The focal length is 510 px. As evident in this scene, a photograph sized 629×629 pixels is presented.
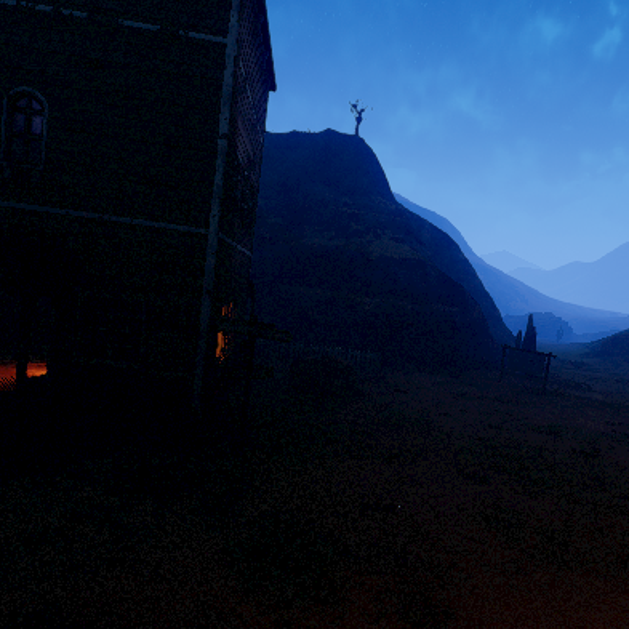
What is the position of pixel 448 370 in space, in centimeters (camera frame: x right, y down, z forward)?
(798, 332, 2935)

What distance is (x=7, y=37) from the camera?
1134 centimetres

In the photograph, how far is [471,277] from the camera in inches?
2157

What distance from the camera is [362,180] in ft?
173

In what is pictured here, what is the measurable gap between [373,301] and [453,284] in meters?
8.10

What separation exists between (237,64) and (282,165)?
139 ft

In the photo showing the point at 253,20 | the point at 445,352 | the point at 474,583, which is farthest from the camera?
the point at 445,352

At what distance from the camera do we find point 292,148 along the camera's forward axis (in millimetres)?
57290

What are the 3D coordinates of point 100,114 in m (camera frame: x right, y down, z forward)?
(-4.43, -4.16, 11.46)

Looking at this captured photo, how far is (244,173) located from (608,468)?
13275mm

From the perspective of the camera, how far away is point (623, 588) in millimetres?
7635

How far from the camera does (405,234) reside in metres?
43.8

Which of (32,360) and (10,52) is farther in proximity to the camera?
(32,360)

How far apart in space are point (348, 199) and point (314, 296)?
22.1m

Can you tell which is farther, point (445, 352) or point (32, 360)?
point (445, 352)

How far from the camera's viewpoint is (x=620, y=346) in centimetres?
5226

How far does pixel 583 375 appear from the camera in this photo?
1508 inches

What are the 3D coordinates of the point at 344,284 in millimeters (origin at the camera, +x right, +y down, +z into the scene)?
(2150, -1943, 33961)

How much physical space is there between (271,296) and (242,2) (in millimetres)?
19776

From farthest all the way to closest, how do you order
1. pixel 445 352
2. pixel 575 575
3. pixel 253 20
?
pixel 445 352, pixel 253 20, pixel 575 575

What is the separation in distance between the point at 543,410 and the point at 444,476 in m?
11.8

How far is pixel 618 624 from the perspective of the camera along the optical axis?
6.65 m

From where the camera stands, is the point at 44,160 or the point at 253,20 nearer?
the point at 44,160
